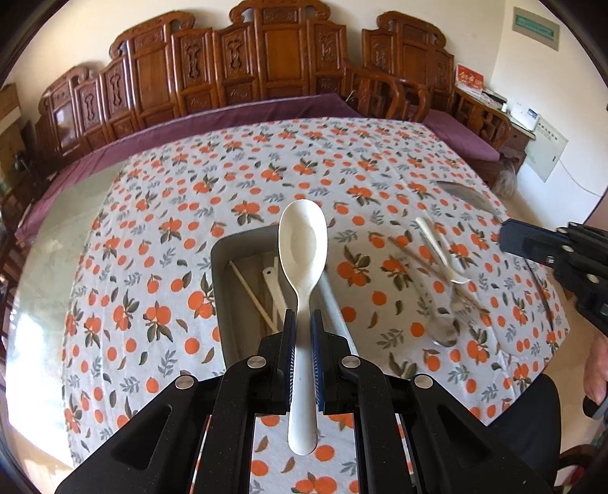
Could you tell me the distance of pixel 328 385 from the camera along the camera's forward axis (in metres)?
0.072

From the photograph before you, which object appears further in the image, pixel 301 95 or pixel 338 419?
pixel 301 95

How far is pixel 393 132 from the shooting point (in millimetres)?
587

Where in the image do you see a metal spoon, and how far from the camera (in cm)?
[443,331], 26.5 cm

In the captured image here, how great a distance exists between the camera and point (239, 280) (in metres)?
0.303

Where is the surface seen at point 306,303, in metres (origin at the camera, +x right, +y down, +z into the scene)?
(0.001, 0.026, 0.134)

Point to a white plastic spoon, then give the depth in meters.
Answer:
(303, 243), 0.152 meters

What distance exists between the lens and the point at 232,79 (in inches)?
35.50

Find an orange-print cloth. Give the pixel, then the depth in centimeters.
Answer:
(304, 160), 46.9 centimeters

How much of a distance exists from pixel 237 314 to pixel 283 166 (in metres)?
0.316

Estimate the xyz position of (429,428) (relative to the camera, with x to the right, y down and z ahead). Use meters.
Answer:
(0.035, 0.047, 0.045)

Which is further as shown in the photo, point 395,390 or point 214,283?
point 214,283

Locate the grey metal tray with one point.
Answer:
[224, 289]

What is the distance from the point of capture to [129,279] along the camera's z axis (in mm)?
297

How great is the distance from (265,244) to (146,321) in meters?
0.204

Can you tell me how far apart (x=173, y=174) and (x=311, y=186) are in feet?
1.042

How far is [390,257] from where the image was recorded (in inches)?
13.06

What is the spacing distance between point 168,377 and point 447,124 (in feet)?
4.848

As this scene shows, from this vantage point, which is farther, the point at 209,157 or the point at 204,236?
the point at 209,157

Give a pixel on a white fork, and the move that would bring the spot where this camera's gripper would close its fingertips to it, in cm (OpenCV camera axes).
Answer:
(437, 247), offset (21.9, -5.3, 20.7)

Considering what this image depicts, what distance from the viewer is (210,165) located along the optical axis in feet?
1.507

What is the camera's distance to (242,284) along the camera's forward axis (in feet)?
0.984
